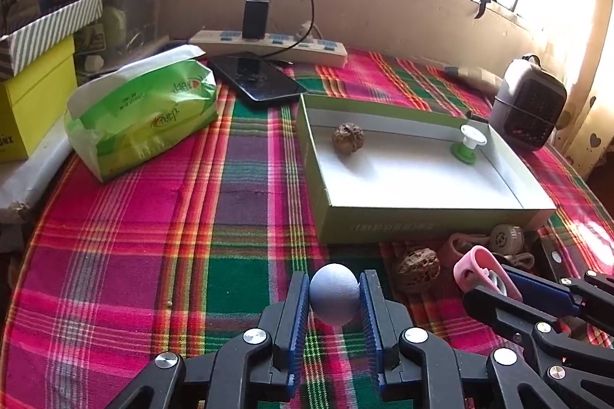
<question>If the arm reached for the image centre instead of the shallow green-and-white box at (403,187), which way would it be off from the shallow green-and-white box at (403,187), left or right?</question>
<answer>Left.</answer>
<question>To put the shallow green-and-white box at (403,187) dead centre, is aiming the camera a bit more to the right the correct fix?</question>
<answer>Yes.</answer>
